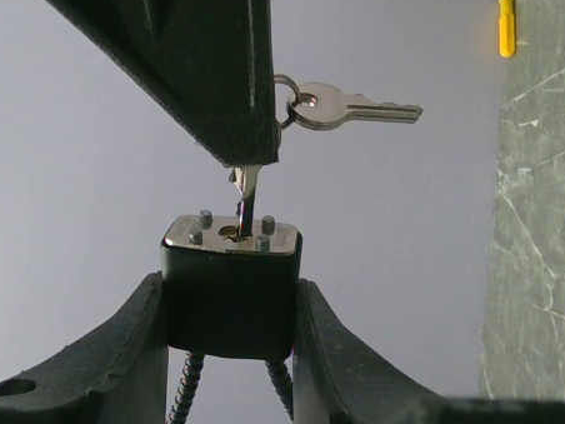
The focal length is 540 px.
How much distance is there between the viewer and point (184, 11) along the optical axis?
111 mm

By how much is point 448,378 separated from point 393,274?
0.175m

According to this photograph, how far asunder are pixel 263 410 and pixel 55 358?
727 mm

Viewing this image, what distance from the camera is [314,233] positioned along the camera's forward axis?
2.504ft

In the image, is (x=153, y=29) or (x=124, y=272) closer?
(x=153, y=29)

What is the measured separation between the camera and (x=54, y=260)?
2.353 ft

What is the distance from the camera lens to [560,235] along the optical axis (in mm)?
614

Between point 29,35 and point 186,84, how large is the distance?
27.33 inches

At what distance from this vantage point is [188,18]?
0.365ft

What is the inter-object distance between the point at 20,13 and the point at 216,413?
605 mm

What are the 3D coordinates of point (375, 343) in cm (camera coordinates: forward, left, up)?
(77.7, -13.3, -18.9)

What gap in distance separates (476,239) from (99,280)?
1.753ft

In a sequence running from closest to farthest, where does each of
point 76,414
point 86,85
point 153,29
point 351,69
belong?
point 76,414, point 153,29, point 86,85, point 351,69

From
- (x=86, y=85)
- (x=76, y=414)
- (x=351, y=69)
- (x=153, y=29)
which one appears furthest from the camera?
(x=351, y=69)

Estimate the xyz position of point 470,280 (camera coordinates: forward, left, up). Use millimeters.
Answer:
(785, -270, -100)

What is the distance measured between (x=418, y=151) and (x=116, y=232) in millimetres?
432

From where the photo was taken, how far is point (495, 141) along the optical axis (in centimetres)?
77.8

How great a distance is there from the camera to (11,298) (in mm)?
716

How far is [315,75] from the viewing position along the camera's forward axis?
0.754 meters

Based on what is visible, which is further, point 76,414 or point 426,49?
point 426,49

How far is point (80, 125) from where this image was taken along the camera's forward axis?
71.1 centimetres

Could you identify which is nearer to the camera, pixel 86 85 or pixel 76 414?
pixel 76 414

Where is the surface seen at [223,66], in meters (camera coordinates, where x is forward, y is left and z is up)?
(0.115, 0.013, 0.031)
